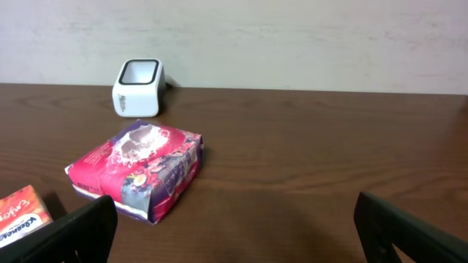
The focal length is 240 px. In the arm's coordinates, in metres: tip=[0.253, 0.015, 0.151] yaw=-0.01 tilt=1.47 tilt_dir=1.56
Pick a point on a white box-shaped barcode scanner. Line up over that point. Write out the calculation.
White box-shaped barcode scanner: at (137, 87)
Where the gripper would land: below the picture
Error right in the picture ≈ -0.185 m
Error up in the picture ≈ 0.364 m
Picture right, in the arm's axes = (cos(yaw), sin(yaw)) = (cos(-0.01), sin(-0.01)) = (1.000, -0.010)
Picture up, in the arm's axes = (-sin(yaw), cos(yaw)) = (0.010, 1.000)
Move = error right · picture right + error up · picture up = -0.185 · (1.000, -0.010) + 0.364 · (0.010, 1.000) = (-0.181, 0.366) m
Goal = tip + move = (0.253, 0.015) + (-0.181, 0.366) = (0.072, 0.381) m
Length of the move = √((-0.181)² + 0.366²) = 0.408 m
Lined up before moving (within 0.02 m)? 0.408 ≥ 0.02, so no
